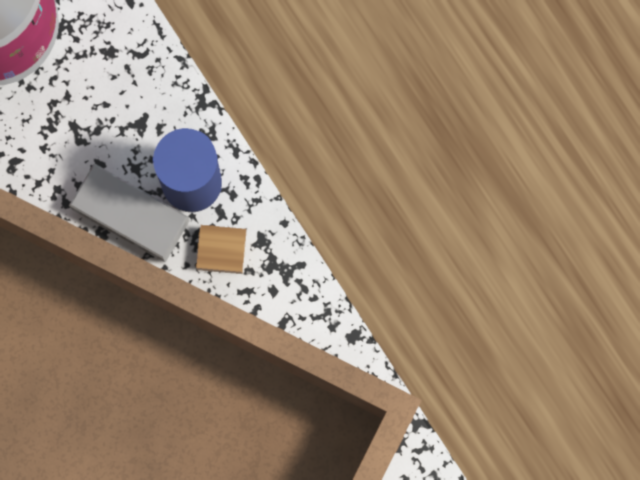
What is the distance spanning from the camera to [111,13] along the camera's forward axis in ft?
4.581

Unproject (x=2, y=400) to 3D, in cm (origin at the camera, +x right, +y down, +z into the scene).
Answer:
(-15.8, 8.0, 137.1)

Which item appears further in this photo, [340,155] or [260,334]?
[340,155]

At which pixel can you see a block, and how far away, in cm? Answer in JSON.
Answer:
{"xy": [129, 212], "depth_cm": 136.6}

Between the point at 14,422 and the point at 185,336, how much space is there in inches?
3.74

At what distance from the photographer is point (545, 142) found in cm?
214.7

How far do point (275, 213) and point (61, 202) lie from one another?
0.108 m

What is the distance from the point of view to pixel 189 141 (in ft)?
4.289

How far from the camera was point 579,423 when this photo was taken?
212.2 cm

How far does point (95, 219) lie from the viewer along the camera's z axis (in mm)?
1366

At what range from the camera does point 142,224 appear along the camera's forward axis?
136.5 cm

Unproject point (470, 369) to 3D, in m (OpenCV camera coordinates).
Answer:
(0.116, 0.100, 2.126)

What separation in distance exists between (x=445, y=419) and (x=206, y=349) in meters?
0.768

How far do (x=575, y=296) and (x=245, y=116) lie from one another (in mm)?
292

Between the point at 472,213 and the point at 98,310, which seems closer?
the point at 98,310

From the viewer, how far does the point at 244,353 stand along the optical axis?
4.508ft

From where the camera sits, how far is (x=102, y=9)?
1.396 metres
